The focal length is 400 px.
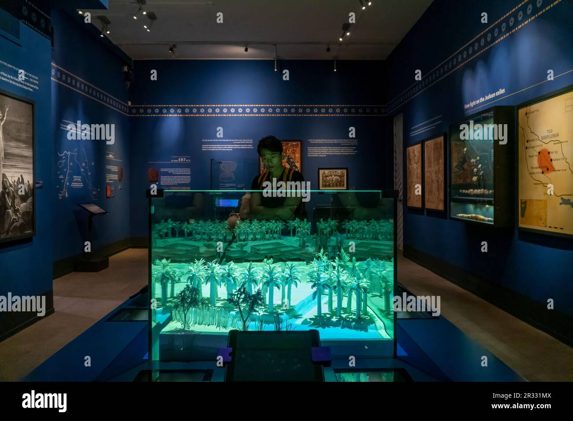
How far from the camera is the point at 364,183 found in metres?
9.23

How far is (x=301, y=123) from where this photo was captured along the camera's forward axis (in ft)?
29.7

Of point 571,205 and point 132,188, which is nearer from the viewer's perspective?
point 571,205

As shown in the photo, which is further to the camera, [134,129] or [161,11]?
[134,129]

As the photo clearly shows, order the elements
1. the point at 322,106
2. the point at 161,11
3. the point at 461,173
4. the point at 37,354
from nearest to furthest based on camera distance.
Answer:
the point at 37,354, the point at 461,173, the point at 161,11, the point at 322,106

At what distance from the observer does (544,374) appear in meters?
2.72

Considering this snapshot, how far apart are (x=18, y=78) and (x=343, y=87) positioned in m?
6.65

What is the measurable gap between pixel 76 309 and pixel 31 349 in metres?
1.20

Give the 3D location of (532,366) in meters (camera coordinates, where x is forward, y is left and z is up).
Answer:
(2.87, -1.75, -1.11)

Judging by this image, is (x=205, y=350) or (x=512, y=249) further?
(x=512, y=249)

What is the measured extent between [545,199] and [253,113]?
655 centimetres

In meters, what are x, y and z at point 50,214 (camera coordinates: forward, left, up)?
(4.39, 2.56, -0.04)

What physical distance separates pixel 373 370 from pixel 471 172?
12.0 ft

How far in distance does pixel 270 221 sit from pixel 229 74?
25.7 ft

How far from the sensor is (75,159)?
6617 mm

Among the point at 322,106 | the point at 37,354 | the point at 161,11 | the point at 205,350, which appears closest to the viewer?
the point at 205,350

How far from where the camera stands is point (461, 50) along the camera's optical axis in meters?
5.36

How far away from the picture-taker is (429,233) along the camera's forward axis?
660cm

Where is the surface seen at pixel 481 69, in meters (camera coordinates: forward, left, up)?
(4.84, -2.33, 1.69)

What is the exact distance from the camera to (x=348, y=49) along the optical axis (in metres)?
8.45

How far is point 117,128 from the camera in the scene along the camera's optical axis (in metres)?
8.54

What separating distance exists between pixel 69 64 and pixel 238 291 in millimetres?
6301

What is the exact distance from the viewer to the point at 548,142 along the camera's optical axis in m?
3.53
